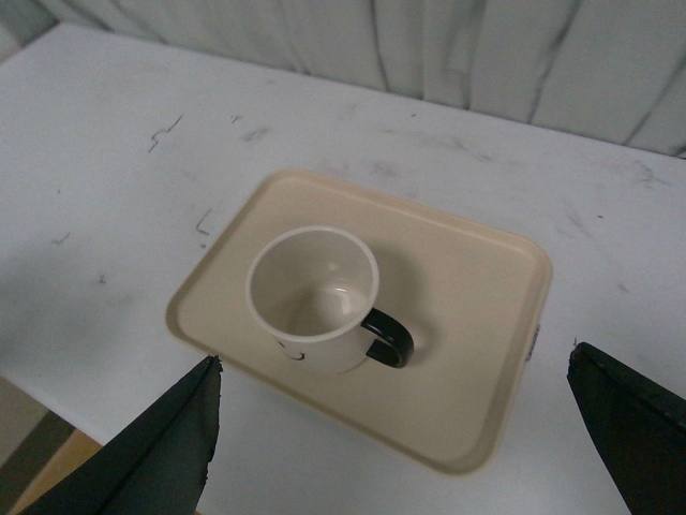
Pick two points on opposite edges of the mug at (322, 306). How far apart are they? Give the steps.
Real span ≈ 11.3 cm
Opposite edges: (288, 232), (351, 367)
Span in the image = √((351 - 288)² + (367 - 232)²) = 149 px
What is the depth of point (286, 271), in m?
0.34
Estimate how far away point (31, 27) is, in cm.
71.0
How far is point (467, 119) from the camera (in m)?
0.49
